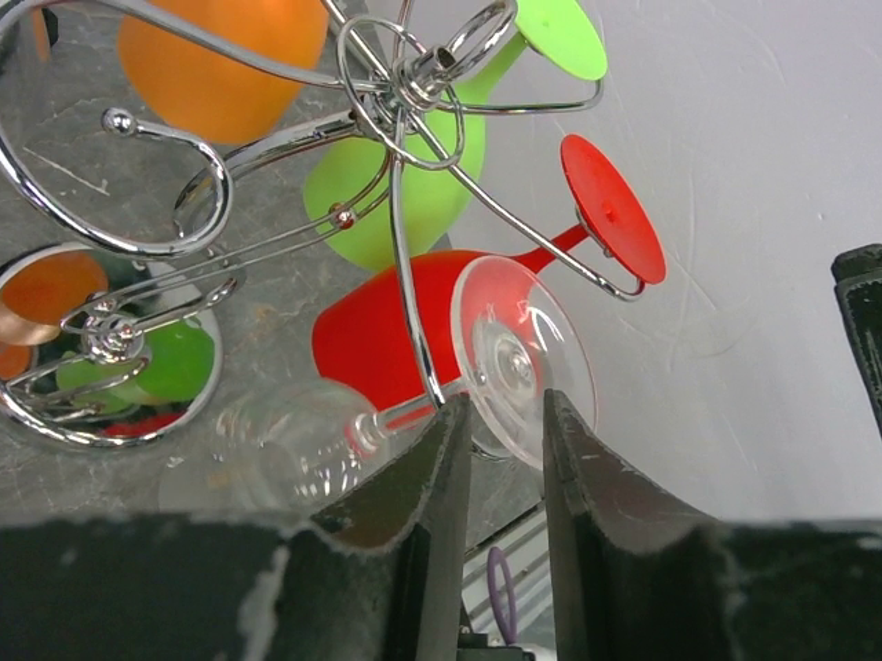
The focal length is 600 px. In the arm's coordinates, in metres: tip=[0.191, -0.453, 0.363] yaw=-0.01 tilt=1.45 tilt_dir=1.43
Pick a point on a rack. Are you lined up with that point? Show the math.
Rack: at (179, 274)
Going straight down, the gripper lands at: (76, 555)
Offset right in the picture: about -0.001 m
Offset up in the picture: about 0.191 m
Picture right, in the arm's axes = (cos(yaw), sin(yaw)) = (cos(-0.01), sin(-0.01)) = (1.000, -0.010)
Picture up, in the arm's axes = (-sin(yaw), cos(yaw)) = (0.010, 1.000)
Move = offset right * picture right + offset up * picture up = -0.001 * (1.000, -0.010) + 0.191 * (0.010, 1.000) = (0.001, 0.191) m
Goal = tip + move = (0.191, -0.453) + (0.001, 0.191) = (0.192, -0.262) m
Distance to move = sqrt(0.001^2 + 0.191^2) = 0.191 m
Lined up (within 0.02 m)? 0.191 >= 0.02, so no
